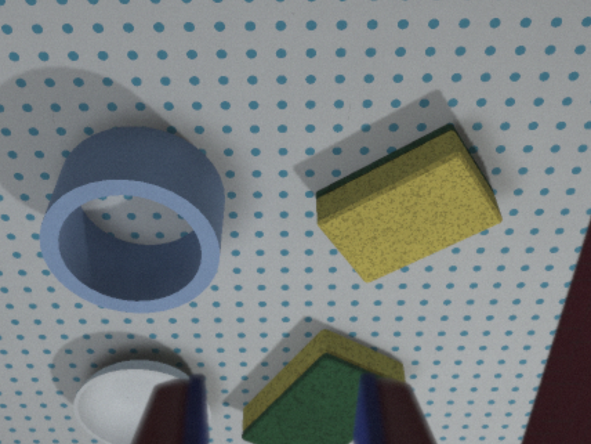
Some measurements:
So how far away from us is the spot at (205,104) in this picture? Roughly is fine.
~42cm

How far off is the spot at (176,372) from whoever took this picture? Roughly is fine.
~53cm

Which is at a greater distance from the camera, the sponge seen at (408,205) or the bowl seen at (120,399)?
the bowl

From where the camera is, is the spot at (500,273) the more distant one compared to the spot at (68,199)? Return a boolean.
true

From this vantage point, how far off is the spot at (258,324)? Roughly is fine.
~53cm

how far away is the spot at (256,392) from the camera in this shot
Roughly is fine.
~57cm

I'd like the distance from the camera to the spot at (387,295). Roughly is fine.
~51cm

